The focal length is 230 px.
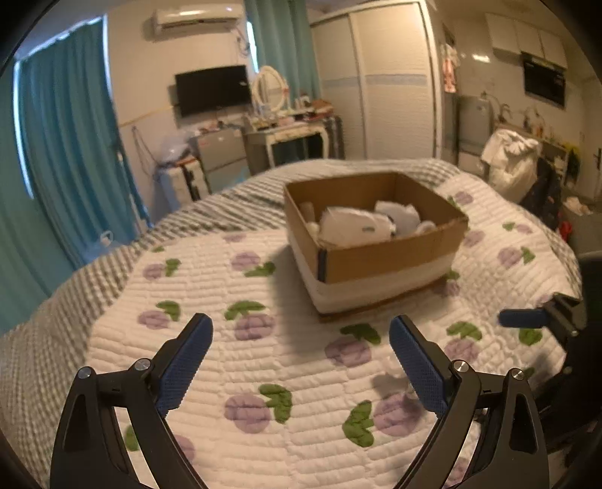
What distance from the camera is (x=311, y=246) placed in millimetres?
226

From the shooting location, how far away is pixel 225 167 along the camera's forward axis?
1.720m

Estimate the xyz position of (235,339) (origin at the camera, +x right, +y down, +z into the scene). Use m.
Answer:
(-0.074, 0.101, 0.253)

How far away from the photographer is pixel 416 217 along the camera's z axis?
0.327 meters

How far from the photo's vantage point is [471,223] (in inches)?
13.13

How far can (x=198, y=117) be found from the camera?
1.666 metres

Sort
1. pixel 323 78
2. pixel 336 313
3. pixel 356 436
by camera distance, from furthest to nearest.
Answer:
pixel 323 78
pixel 336 313
pixel 356 436

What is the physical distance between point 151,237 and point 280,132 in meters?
1.765

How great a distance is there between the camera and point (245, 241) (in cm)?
39.8

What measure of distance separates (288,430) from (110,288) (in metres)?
0.332

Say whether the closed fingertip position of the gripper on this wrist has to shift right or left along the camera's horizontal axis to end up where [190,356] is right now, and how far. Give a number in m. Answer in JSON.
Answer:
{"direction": "left", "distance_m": 0.047}

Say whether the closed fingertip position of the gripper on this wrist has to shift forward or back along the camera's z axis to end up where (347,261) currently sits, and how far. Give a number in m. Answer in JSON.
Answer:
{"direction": "forward", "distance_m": 0.083}

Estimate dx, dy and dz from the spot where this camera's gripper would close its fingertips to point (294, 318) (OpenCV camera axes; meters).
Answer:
(-0.005, 0.044, 0.143)

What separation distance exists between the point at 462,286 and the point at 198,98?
218.2cm

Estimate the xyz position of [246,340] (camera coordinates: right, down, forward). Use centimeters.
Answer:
(-6.0, 10.1, 25.2)

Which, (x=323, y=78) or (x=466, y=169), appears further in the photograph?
(x=466, y=169)

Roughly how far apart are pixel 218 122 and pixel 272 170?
1.364 metres

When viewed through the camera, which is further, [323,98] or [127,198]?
[323,98]

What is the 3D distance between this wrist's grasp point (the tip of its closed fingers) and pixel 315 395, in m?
0.124

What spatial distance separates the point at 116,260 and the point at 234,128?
5.523 feet

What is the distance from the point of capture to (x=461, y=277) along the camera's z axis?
285 millimetres

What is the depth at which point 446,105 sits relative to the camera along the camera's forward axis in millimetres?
1612

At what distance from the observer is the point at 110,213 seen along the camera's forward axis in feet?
4.857

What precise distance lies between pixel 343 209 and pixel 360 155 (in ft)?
8.366

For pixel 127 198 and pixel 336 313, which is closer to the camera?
pixel 336 313

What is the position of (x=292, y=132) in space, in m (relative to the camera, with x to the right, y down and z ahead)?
(-0.054, -1.107, 1.926)

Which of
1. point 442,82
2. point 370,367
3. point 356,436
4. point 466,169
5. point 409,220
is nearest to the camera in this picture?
point 356,436
